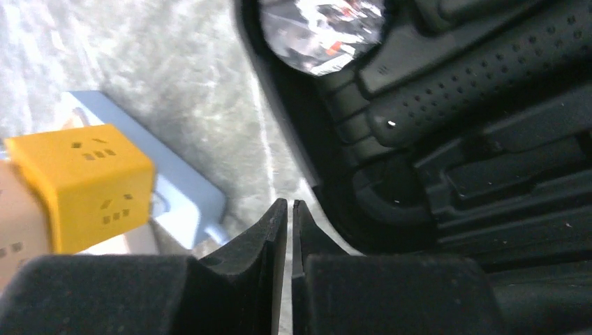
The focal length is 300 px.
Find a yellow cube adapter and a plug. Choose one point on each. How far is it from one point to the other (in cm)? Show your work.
Yellow cube adapter: pixel (87, 171), depth: about 17.7 cm
Plug: pixel (23, 220), depth: about 15.8 cm
Gap across the image: about 3.3 cm
Depth gap = 17.7 - 15.8 = 1.9 cm
Distance = sqrt(gap across the image^2 + depth gap^2) = sqrt(3.3^2 + 1.9^2) = 3.8 cm
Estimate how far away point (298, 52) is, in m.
0.124
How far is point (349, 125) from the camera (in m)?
0.143
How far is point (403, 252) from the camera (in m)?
0.127
